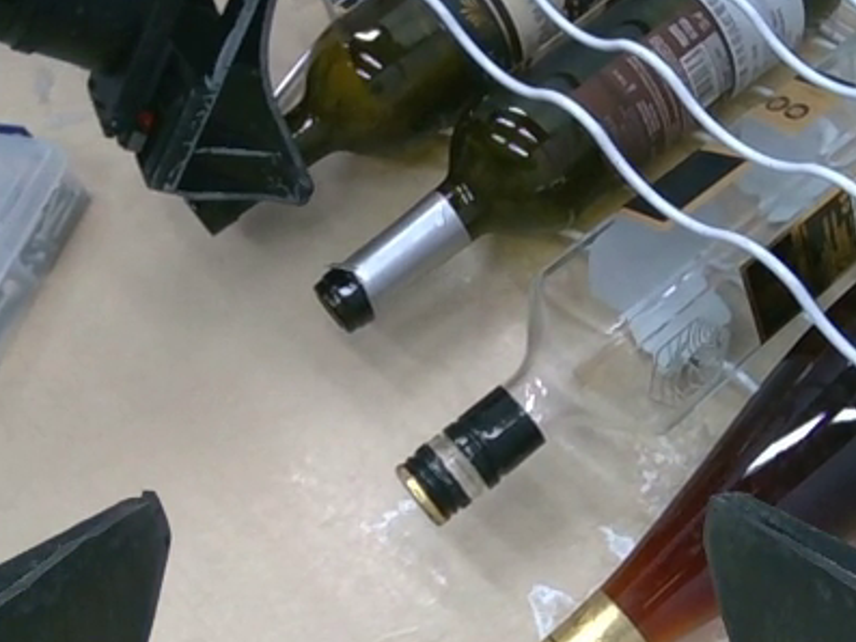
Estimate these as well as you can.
Copying the photo's arrangement of the black cap at <492, 436> and the wine bottle at <658, 306> onto a shelf, which side would the black cap at <492, 436> occupy, right or left?
left

After rotating the image 180 degrees, would the black cap at <492, 436> be shown higher than the wine bottle at <658, 306>?
yes

If an outpainting tool extended the scene outward past the black cap at <492, 436>, away from the wine bottle at <658, 306>, which border would grow, left or right?
left

Discarding the one that sits lower in the picture, which of the black cap at <492, 436> or the wine bottle at <658, 306> is kept?
the wine bottle

